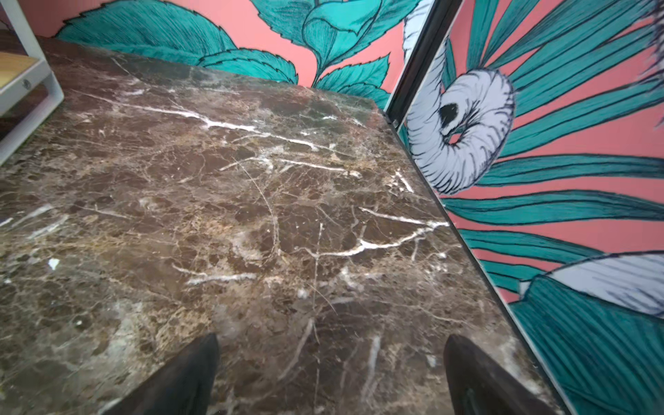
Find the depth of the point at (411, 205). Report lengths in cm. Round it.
About 29cm from the camera.
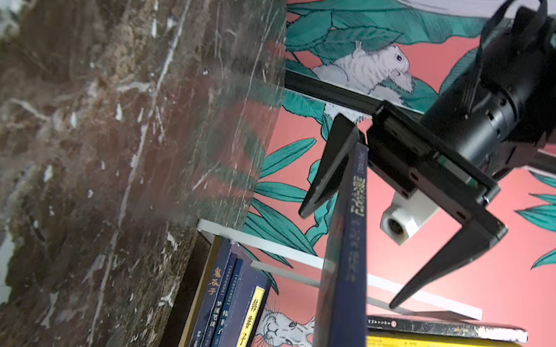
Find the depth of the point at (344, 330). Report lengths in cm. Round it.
About 7cm from the camera.
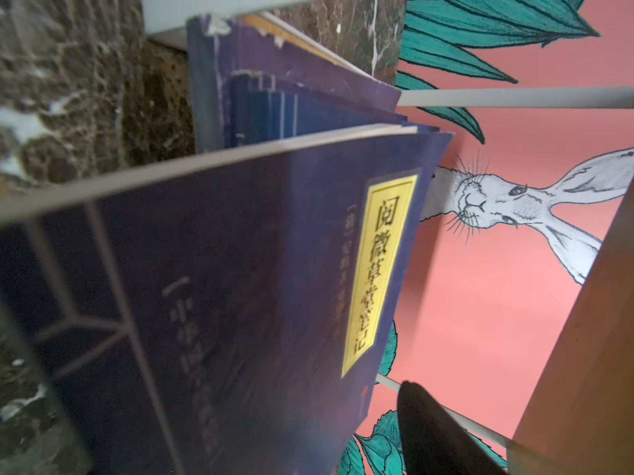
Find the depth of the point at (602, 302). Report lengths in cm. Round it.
About 18cm from the camera.
